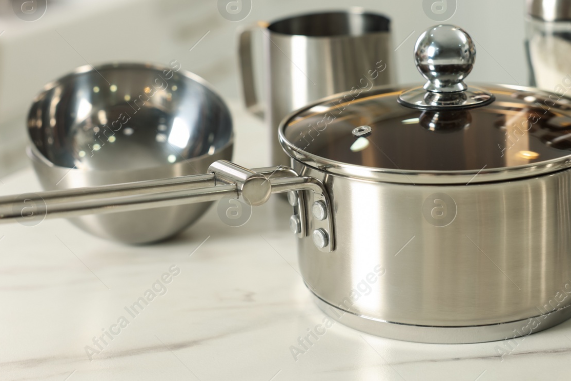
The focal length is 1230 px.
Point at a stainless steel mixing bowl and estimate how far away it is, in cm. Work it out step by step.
Location: (129, 139)
Opposite edges: (29, 133), (230, 145)
Apparent size = √((230 − 29)² + (145 − 133)²) = 201 px
Physical size ≈ 12.4 cm
Depth = focal length × physical size ÷ apparent size = 1230 × 12.4 ÷ 201 = 75.9 cm
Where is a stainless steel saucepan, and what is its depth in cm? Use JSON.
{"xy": [417, 202], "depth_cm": 58.6}
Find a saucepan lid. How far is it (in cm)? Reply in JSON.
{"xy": [446, 125], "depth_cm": 62.5}
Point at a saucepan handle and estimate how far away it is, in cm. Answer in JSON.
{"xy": [132, 195], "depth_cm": 58.5}
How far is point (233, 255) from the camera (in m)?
0.709
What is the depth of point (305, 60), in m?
0.750
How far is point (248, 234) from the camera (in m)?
0.735
